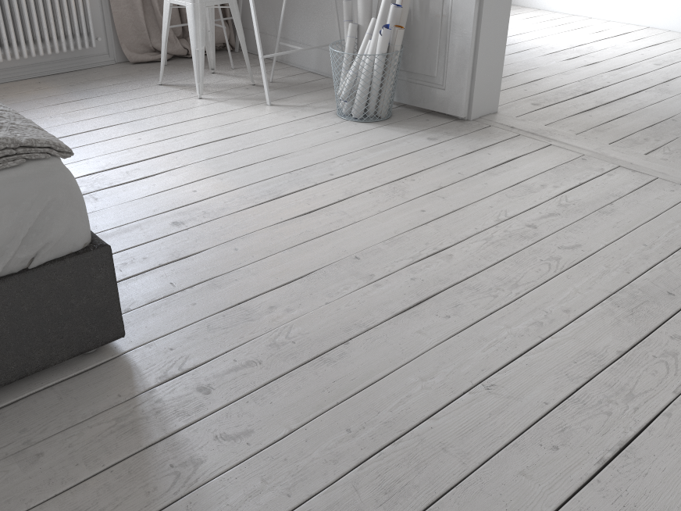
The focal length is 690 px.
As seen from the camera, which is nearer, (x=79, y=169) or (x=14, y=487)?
(x=14, y=487)

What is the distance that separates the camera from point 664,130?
137 inches

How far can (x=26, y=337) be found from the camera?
5.39ft

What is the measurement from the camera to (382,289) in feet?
6.98

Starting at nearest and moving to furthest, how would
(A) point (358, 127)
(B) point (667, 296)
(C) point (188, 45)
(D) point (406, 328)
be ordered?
1. (D) point (406, 328)
2. (B) point (667, 296)
3. (A) point (358, 127)
4. (C) point (188, 45)

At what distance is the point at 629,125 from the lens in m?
3.53

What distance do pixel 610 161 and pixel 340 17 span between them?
5.94 feet

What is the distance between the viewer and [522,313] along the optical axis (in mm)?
2031

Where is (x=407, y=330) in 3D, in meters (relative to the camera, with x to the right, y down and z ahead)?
(0.19, 0.21, 1.95)

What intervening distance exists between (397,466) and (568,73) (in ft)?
11.7

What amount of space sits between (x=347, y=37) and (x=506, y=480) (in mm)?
2622

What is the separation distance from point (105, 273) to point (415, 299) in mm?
892

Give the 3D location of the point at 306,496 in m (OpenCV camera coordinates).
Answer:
(-0.07, 0.50, 1.43)

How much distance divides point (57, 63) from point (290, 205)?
2.48m

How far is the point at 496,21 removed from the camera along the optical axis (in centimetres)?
340

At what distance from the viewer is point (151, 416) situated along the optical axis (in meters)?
1.62

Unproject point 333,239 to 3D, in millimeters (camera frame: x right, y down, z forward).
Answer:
(-26, -56, 2417)

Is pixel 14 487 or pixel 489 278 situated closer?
pixel 14 487

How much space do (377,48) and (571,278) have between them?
164 cm

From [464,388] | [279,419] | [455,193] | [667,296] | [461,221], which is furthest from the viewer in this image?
[455,193]

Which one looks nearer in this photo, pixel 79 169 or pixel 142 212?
pixel 142 212

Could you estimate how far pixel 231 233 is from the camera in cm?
245

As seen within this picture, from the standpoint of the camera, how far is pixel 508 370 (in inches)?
70.9
